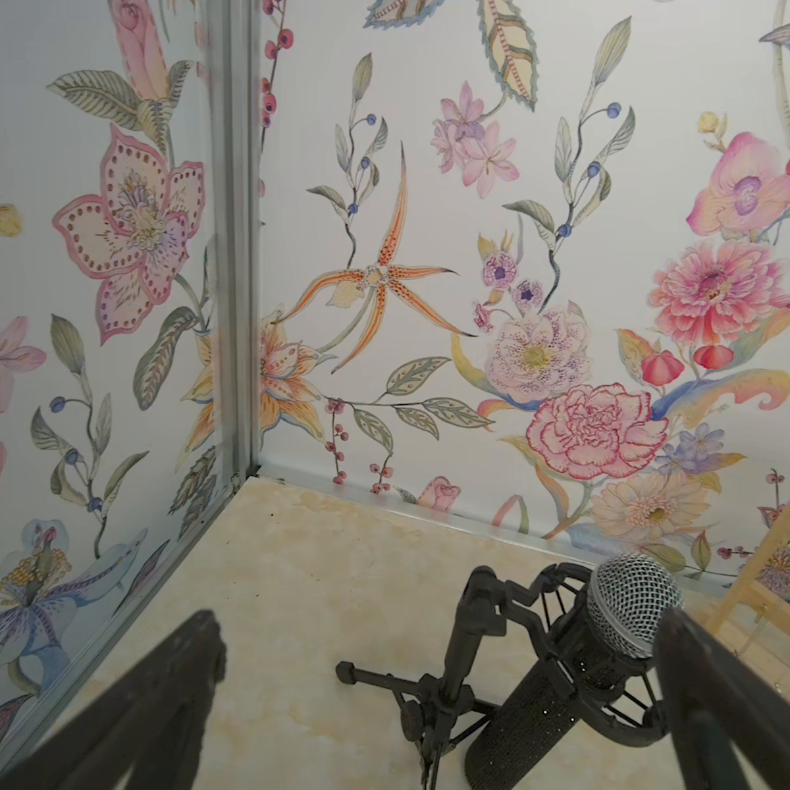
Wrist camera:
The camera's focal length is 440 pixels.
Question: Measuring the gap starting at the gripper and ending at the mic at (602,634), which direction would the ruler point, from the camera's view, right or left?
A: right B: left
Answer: A: right

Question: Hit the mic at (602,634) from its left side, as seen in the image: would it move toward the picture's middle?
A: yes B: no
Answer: B: no

